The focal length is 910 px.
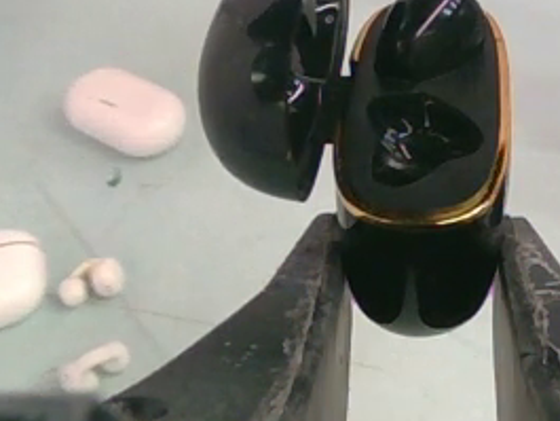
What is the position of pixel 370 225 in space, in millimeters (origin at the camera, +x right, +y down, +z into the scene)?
(11, 2, 113)

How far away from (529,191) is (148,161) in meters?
0.188

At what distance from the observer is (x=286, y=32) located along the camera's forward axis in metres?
0.115

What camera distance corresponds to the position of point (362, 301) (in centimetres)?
12.6

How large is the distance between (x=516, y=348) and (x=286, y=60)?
0.144ft

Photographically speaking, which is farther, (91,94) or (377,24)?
(91,94)

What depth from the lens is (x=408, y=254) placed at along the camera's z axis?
11.5 cm

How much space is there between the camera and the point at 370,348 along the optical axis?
1.257ft

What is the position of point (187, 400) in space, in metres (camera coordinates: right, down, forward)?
(-0.007, 0.016, 0.080)

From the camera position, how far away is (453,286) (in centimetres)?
11.9

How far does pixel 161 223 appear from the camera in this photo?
1.452ft

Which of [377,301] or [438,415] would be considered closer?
[377,301]

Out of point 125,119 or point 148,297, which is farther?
point 125,119

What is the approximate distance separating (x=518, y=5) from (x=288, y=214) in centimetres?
19.2

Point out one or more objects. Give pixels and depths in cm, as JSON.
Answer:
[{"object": "black case", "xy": [421, 153], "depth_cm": 11.8}, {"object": "shut white case", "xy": [125, 108], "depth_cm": 46.2}, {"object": "white earbuds", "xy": [91, 284], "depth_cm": 42.2}]

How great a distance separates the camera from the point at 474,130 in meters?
0.119

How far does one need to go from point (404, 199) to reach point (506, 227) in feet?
0.088

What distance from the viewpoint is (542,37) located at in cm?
48.5
